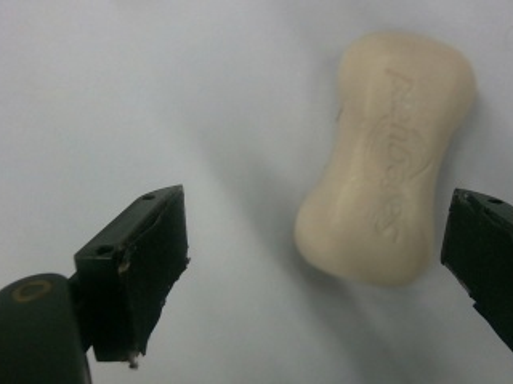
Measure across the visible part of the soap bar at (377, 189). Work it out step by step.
Real span ≈ 9.2 cm
Edge pixels: (353, 281), (418, 35)
Span in the image = √((418 − 353)² + (281 − 35)²) = 254 px
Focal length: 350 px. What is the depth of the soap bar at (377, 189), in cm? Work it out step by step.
Depth = focal length × real span / span in the image = 350 × 9.2 / 254 = 12.7 cm
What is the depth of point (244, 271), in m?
0.154
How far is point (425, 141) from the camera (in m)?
0.118
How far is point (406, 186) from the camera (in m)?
0.118
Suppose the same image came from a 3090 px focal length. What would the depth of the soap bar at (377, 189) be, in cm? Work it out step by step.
Depth = focal length × real span / span in the image = 3090 × 9.2 / 254 = 111.9 cm
